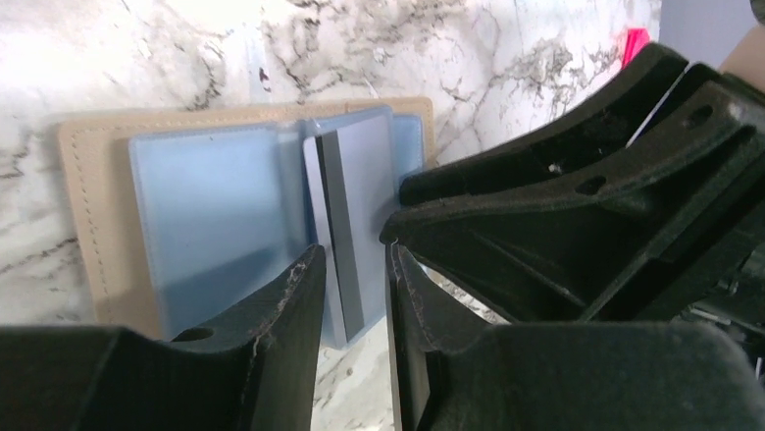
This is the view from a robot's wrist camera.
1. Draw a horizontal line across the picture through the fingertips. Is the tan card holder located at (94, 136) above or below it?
above
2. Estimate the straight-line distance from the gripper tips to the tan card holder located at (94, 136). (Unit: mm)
86 mm
